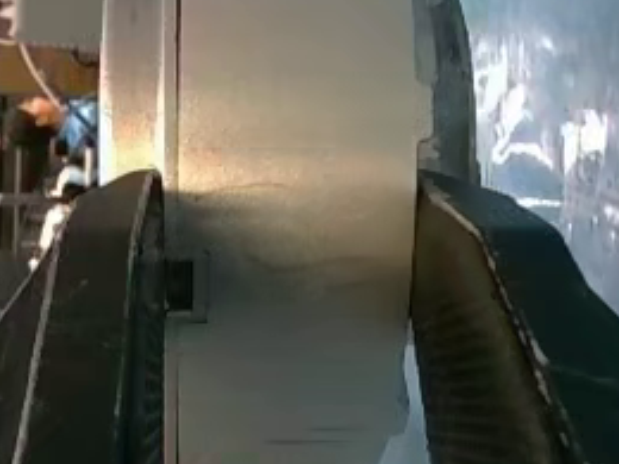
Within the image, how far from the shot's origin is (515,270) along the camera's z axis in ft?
0.25

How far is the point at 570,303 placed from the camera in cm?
7.5

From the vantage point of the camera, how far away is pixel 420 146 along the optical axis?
96 mm

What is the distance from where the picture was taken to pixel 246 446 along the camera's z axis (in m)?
0.10

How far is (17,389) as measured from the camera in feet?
0.22

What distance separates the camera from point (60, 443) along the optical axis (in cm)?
6.3

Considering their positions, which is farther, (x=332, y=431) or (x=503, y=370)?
(x=332, y=431)

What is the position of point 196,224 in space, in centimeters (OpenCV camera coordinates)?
(-1.1, -0.1, 9.2)

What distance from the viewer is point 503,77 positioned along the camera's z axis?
21.4 centimetres

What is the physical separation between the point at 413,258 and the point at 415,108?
0.01 meters

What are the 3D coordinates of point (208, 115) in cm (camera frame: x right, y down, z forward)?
(-1.0, -1.1, 9.0)

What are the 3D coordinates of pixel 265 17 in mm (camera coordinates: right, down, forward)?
(-4, -21, 91)

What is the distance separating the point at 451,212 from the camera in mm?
86

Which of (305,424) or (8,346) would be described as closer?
(8,346)

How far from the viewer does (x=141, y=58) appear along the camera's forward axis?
9.6 centimetres

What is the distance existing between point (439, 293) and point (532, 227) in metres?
0.01

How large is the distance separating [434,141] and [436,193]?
11 millimetres

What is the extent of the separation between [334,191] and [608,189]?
0.315 feet

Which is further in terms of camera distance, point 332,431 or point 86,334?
point 332,431
